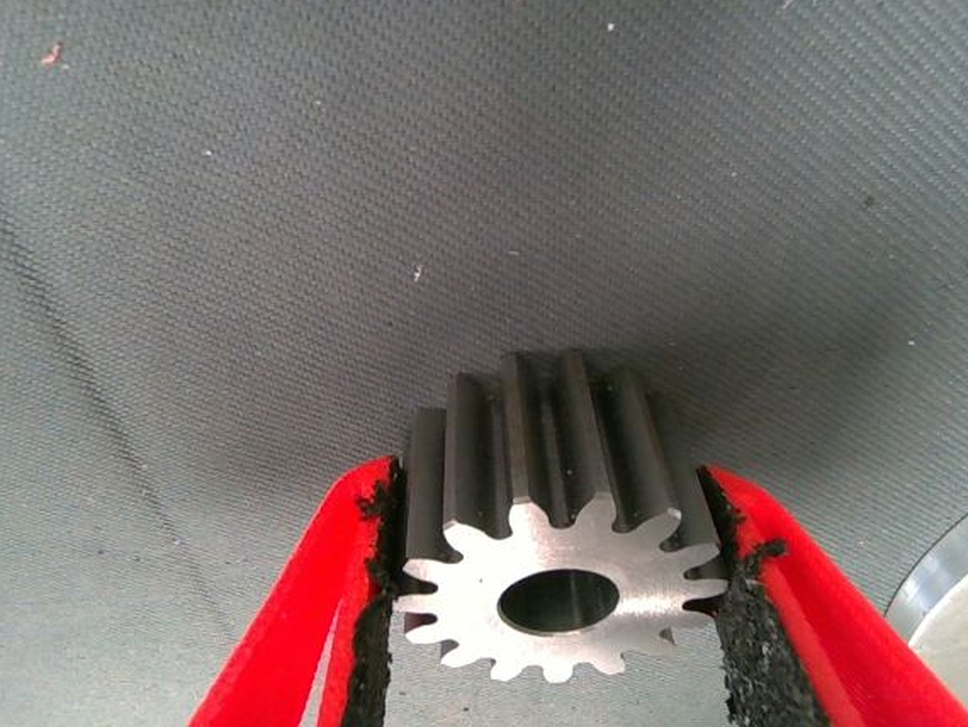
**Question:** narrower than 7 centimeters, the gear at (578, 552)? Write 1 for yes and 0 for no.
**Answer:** 1

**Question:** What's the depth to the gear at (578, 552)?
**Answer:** roughly 0.075 meters

